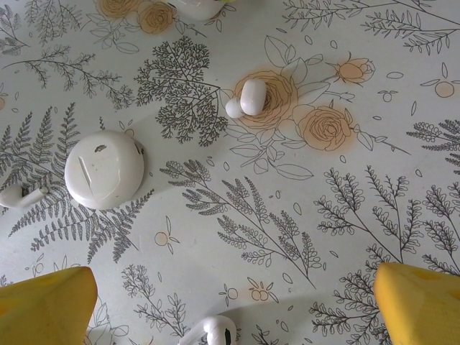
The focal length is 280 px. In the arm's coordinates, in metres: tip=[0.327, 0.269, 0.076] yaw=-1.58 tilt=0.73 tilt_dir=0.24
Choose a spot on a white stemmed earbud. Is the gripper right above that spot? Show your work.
White stemmed earbud: pixel (219, 327)
Where the gripper would land: (259, 266)
Offset right in the image ≈ -0.019 m
Offset up in the image ≈ -0.027 m
Image right, in the arm's axes = (cos(yaw), sin(yaw)) = (cos(-1.58), sin(-1.58)) = (-0.009, -1.000)
Image up, in the arm's axes = (-sin(yaw), cos(yaw)) = (1.000, -0.009)
Move = offset right × image right + offset up × image up = -0.019 × (-0.009, -1.000) + (-0.027) × (1.000, -0.009) = (-0.027, 0.019) m
New position = tip + move = (0.327, 0.269) + (-0.027, 0.019) = (0.300, 0.288) m
Distance to move = √((-0.027)² + 0.019²) = 0.033 m
Lined up (within 0.02 m)? 0.033 ≥ 0.02, so no
